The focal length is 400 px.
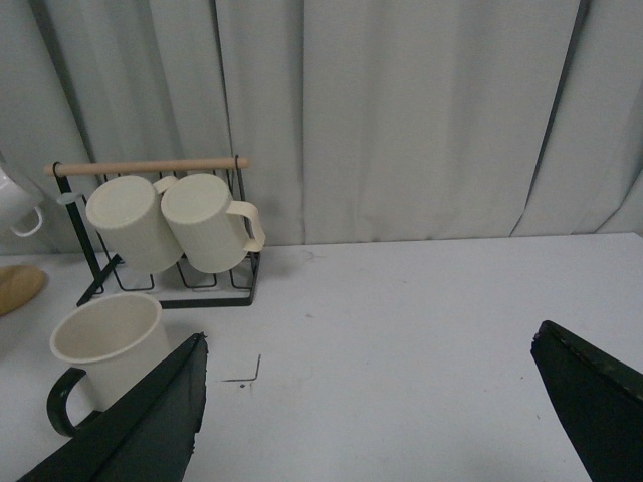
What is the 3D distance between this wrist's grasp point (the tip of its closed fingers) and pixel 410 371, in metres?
0.349

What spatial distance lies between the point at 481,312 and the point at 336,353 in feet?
0.643

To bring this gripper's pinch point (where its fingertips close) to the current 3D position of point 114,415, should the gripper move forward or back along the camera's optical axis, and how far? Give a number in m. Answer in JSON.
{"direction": "back", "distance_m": 0.030}

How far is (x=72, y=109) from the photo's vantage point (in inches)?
20.47

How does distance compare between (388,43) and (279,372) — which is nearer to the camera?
(279,372)

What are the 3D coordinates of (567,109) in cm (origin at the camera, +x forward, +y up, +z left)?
(51.8, 17.8, -32.0)

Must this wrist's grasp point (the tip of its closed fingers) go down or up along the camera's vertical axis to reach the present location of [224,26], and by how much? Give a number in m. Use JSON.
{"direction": "up", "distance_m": 0.268}

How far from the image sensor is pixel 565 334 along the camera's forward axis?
0.089m

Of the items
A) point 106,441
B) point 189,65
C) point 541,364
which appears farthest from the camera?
point 189,65

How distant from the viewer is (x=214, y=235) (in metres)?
0.437

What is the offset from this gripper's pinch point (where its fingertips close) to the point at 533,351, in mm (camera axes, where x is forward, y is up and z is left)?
(1, -5, -46)

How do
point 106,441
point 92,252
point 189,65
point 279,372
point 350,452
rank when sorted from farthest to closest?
1. point 92,252
2. point 189,65
3. point 279,372
4. point 350,452
5. point 106,441

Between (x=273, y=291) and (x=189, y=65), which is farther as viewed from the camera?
(x=273, y=291)

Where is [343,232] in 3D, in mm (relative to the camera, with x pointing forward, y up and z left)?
(636, 21, -33)

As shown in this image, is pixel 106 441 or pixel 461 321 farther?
pixel 461 321

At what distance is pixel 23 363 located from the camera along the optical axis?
1.446 ft

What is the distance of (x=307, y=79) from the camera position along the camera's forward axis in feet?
1.576

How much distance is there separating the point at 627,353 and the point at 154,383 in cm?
52.1

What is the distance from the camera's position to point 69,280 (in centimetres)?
57.5

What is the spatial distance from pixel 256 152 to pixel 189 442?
1.603ft

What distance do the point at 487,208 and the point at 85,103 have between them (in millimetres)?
581

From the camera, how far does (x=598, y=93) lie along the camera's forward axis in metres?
0.504

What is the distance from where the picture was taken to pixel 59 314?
0.512 meters

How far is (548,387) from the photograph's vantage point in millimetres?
95

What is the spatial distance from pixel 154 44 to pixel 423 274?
0.455 meters

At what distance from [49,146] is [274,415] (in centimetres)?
45.4

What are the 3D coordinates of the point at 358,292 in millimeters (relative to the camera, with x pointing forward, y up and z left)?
(538, -63, -48)
